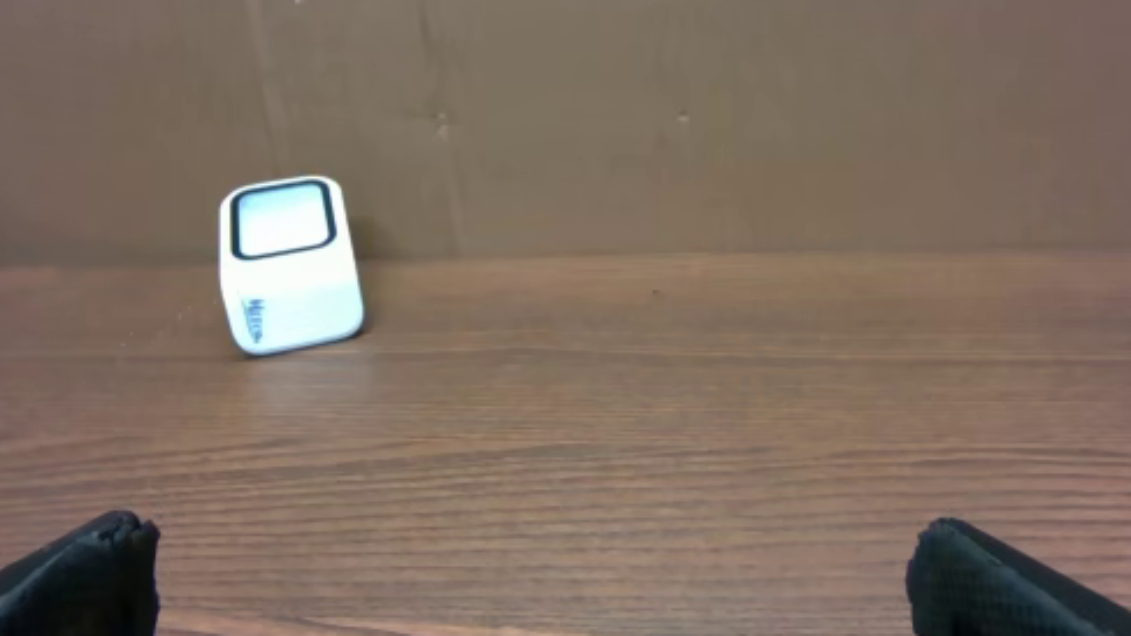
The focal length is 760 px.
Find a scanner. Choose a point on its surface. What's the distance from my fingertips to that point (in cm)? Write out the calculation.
Where the fingertips would meet: at (551, 554), depth ~ 9.5 cm
Scanner: at (289, 265), depth ~ 51.2 cm
Forward = object depth - fingertip depth = 51.2 - 9.5 = 41.7 cm
Right of the fingertips ~ -17.9 cm
Down from the fingertips ~ -4.3 cm
Distance = sqrt(forward**2 + right**2 + down**2) = sqrt(41.7**2 + (-17.9)**2 + (-4.3)**2) = 45.6 cm
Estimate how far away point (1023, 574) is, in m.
0.08
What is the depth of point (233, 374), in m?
0.50
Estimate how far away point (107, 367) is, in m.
0.53
